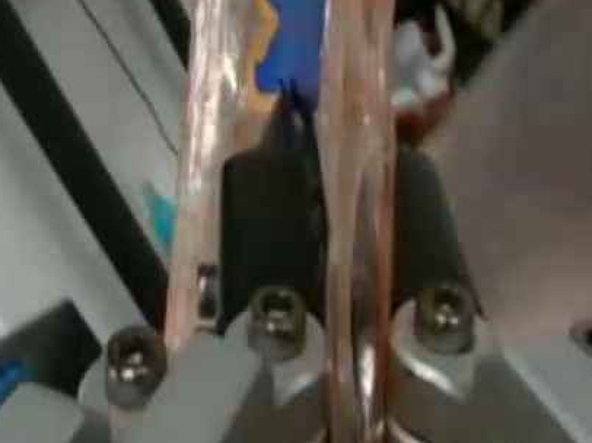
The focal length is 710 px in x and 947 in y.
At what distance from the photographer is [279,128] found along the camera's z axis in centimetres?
13.0

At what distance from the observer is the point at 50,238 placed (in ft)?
3.034

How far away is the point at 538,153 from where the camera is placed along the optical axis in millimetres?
264

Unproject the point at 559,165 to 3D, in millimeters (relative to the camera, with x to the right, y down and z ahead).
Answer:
(98, -16, 271)

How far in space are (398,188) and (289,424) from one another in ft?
0.125

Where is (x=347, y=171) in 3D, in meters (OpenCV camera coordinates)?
(0.008, -0.006, 0.113)

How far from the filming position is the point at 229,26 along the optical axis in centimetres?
14.9

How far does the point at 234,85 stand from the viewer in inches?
5.76

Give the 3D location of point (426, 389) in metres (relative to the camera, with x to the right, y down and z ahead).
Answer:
(0.017, 0.016, 0.096)

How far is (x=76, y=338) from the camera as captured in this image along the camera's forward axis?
30.18 inches

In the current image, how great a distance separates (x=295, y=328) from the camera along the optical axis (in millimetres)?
95

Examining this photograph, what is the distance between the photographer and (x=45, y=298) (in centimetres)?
88.8

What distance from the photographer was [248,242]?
110mm

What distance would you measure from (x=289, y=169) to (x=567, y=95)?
6.78 inches
